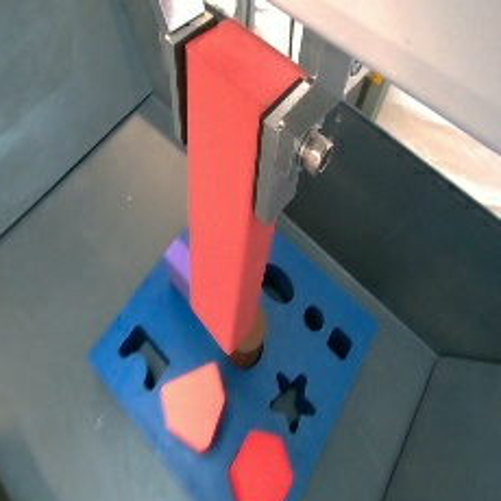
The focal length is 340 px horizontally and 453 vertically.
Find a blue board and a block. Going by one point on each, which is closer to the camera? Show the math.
Blue board: at (327, 347), depth ≈ 36.6 cm
Block: at (262, 471), depth ≈ 23.2 cm
Comparison: 23.2 < 36.6
Answer: block
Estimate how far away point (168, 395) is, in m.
0.30
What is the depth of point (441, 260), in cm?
36.8
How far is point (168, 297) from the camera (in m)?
0.39
